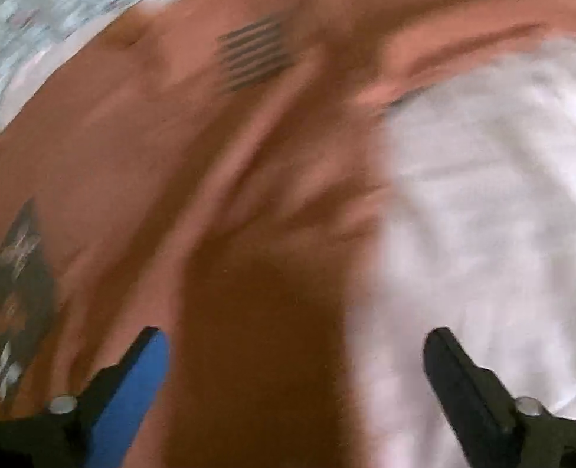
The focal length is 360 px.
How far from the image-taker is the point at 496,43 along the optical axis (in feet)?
0.637

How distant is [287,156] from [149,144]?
0.454ft

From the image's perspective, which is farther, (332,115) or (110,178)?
(110,178)

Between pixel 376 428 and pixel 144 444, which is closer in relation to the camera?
pixel 376 428

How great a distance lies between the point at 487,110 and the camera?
18.2cm

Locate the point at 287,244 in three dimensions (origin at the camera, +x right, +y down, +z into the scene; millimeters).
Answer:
(-1, 5, 193)

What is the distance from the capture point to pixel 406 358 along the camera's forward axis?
144 millimetres

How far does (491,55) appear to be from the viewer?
0.196m

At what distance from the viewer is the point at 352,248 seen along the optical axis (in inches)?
6.90

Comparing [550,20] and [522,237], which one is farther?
[550,20]

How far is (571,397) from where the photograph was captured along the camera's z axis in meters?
0.103

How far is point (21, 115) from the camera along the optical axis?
0.421 m

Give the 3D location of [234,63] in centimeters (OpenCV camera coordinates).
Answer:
(-4.7, -14.5, 28.3)

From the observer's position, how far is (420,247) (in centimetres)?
16.5

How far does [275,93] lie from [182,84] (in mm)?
103

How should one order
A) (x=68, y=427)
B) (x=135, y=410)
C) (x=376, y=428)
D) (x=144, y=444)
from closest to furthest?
(x=68, y=427)
(x=135, y=410)
(x=376, y=428)
(x=144, y=444)

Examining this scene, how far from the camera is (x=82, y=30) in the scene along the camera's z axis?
0.454 metres

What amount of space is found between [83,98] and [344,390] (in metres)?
0.398

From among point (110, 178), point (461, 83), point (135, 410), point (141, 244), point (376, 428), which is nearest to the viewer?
point (135, 410)

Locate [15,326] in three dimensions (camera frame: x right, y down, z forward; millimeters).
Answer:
(-250, 85, 256)

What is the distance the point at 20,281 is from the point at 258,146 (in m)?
0.269

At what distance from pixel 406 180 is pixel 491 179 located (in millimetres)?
47

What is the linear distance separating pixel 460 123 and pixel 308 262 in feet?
0.395
